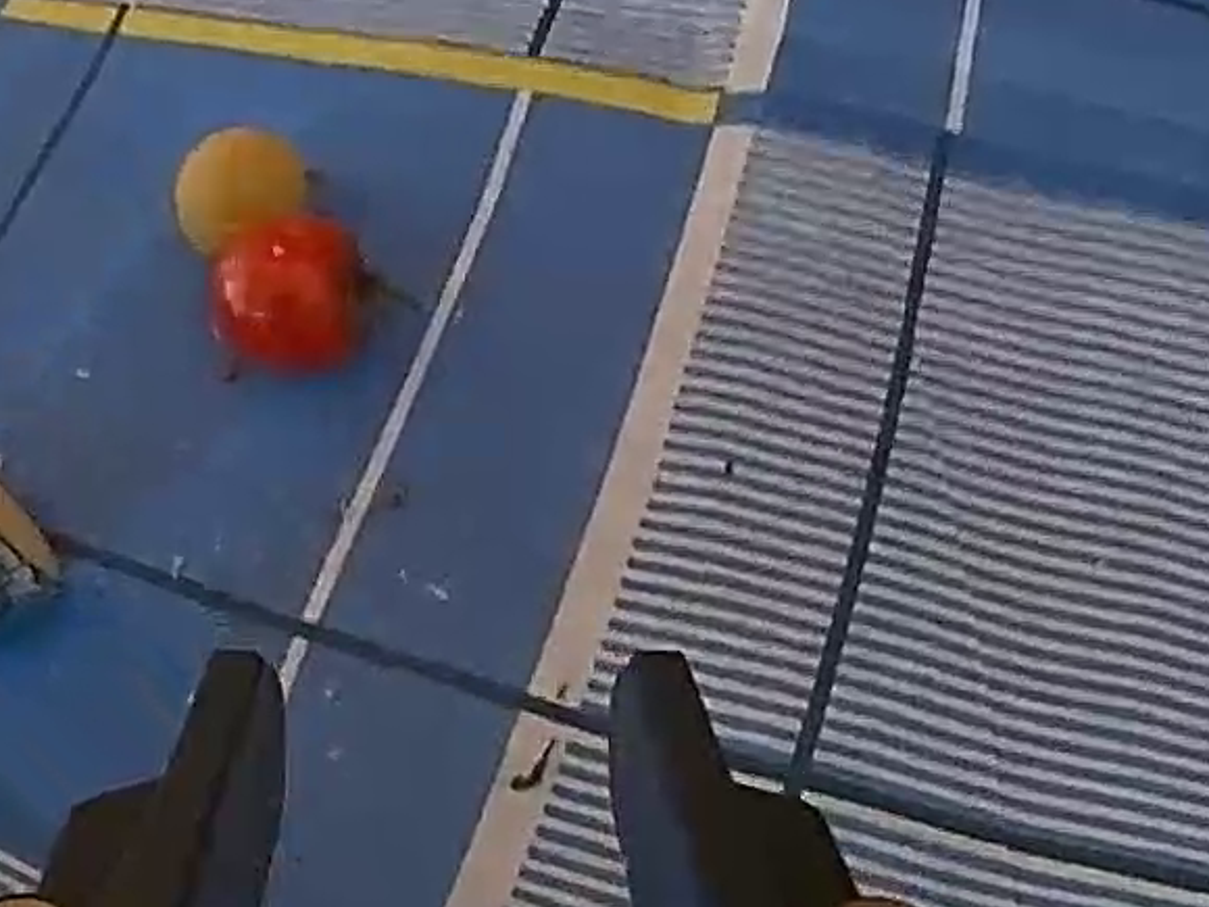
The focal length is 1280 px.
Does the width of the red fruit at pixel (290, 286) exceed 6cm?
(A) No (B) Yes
(A) No
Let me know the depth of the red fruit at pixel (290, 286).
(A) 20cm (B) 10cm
(A) 20cm
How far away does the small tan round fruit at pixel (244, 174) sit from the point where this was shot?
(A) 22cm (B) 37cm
(A) 22cm
